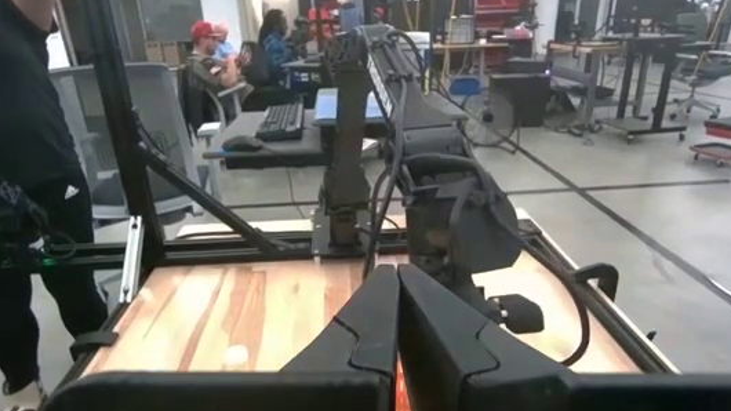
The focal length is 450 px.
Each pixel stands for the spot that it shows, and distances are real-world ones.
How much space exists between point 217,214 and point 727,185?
3.979 metres

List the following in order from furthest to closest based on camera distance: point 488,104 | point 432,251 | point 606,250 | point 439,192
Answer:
point 488,104 > point 606,250 > point 432,251 > point 439,192

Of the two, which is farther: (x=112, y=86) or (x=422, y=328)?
(x=112, y=86)

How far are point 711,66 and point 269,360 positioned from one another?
5.534 m

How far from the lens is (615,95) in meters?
4.709

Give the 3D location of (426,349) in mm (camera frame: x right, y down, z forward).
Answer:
(10, 25, 77)

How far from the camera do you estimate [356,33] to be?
0.550 meters

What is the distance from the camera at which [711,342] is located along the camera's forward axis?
1886mm

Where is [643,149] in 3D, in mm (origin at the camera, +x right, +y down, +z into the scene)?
(2597, -523, 4242)

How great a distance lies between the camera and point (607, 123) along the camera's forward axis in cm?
453.5

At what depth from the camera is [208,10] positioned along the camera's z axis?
4.157 metres

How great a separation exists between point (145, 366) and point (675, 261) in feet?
8.963

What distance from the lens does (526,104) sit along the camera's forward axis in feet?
14.922

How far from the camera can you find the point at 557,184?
11.698 ft

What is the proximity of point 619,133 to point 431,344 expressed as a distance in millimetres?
5411

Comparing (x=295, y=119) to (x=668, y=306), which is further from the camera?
(x=668, y=306)

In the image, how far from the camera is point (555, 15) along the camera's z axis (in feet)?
13.962

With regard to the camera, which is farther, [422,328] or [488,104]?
[488,104]

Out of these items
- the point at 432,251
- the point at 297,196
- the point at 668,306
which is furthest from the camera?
the point at 297,196

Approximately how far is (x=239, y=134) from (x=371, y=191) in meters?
0.751

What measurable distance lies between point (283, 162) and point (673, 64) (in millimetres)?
4486

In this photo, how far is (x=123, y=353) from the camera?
616 millimetres

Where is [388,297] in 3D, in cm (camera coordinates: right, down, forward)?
(0.4, 1.7, 8.6)
